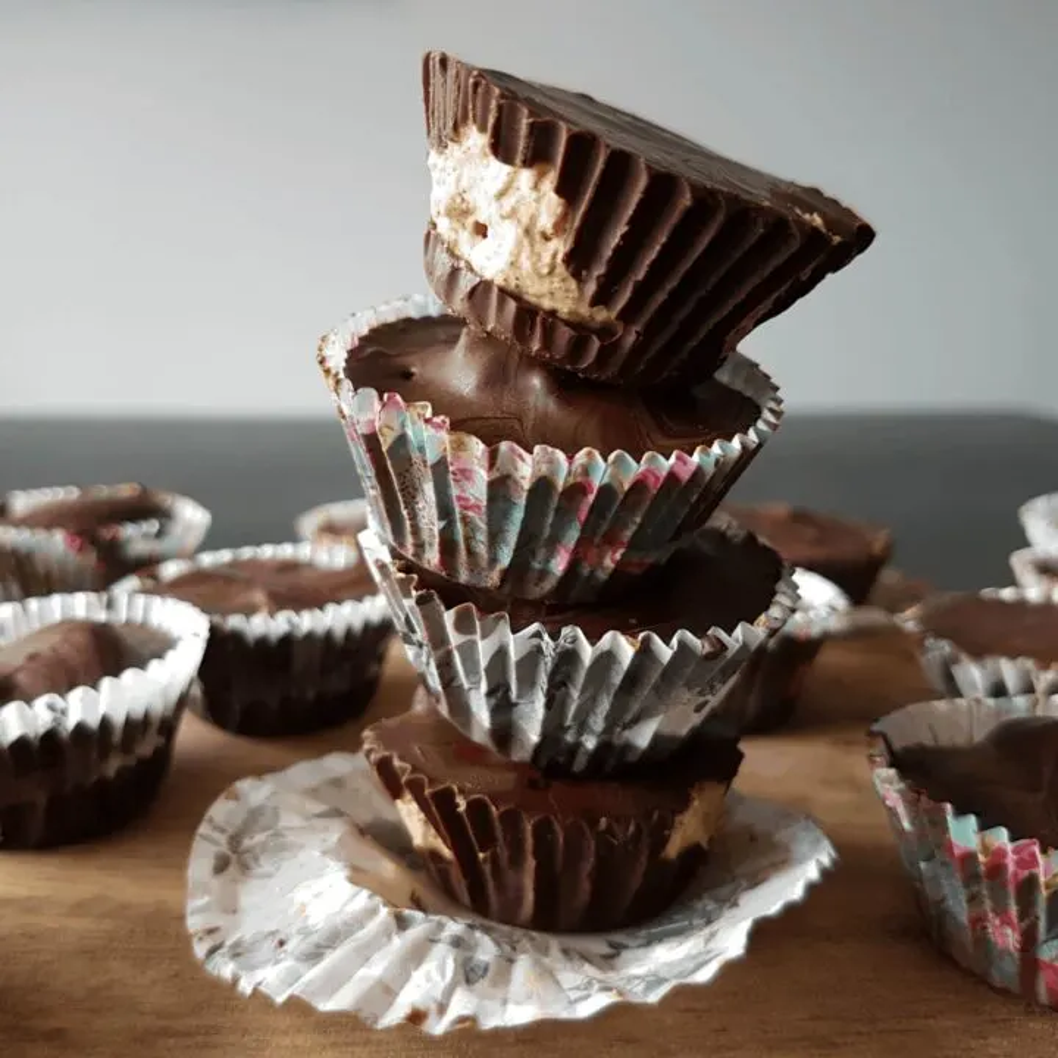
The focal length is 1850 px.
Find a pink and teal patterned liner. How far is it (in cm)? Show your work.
Location: (529, 491)
Edges: (353, 456), (710, 513)
Apparent span = √((710 − 353)² + (513 − 456)²) = 362 px
Real span ≈ 5.1 cm
Depth = focal length × real span ÷ apparent span = 1850 × 5.1 ÷ 362 = 26.1 cm
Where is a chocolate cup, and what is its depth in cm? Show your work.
Location: (635, 232)
Edges: (428, 135), (798, 299)
Apparent span = √((798 − 428)² + (299 − 135)²) = 405 px
Real span ≈ 5.4 cm
Depth = focal length × real span ÷ apparent span = 1850 × 5.4 ÷ 405 = 24.7 cm
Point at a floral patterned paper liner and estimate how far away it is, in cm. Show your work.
Location: (434, 948)
Edges: (191, 900), (800, 900)
Apparent span = 800 − 191 = 609 px
Real span ≈ 9.2 cm
Depth = focal length × real span ÷ apparent span = 1850 × 9.2 ÷ 609 = 27.9 cm
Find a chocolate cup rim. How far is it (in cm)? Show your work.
Location: (435, 307)
Edges: (316, 351), (779, 422)
Apparent span = √((779 − 316)² + (422 − 351)²) = 468 px
Real span ≈ 7.1 cm
Depth = focal length × real span ÷ apparent span = 1850 × 7.1 ÷ 468 = 28.1 cm
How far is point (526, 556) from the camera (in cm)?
26.5
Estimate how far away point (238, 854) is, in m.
0.301
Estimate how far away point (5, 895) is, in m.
0.301
